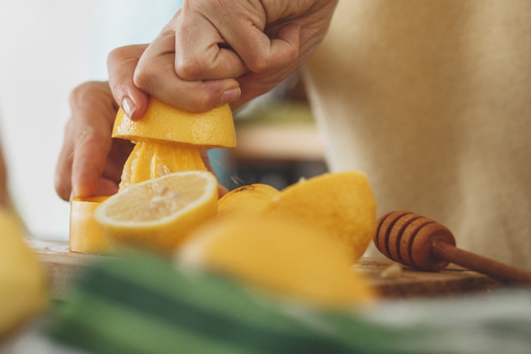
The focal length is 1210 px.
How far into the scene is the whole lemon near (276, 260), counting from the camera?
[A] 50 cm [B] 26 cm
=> A
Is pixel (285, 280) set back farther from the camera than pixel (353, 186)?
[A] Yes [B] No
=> B
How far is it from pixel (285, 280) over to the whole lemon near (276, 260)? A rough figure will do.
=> 1 cm
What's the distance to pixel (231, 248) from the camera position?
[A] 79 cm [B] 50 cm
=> B
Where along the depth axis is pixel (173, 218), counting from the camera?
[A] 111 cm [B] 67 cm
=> B
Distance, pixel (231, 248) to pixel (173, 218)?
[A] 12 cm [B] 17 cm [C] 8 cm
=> B
